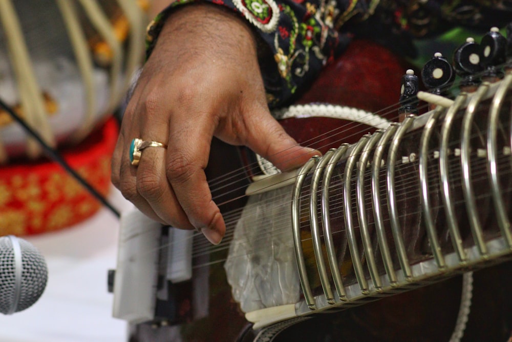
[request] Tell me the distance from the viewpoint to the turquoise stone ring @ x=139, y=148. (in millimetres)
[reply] Roughly 642 millimetres from the viewpoint.
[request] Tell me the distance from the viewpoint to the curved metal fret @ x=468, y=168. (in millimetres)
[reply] About 504 millimetres from the camera.
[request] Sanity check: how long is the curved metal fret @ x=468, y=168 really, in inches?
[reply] Somewhere around 3.7 inches.
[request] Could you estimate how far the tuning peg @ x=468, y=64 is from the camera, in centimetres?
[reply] Estimated at 54.3 centimetres.
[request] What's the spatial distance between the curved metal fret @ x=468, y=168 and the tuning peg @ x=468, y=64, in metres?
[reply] My estimate is 0.074 metres.
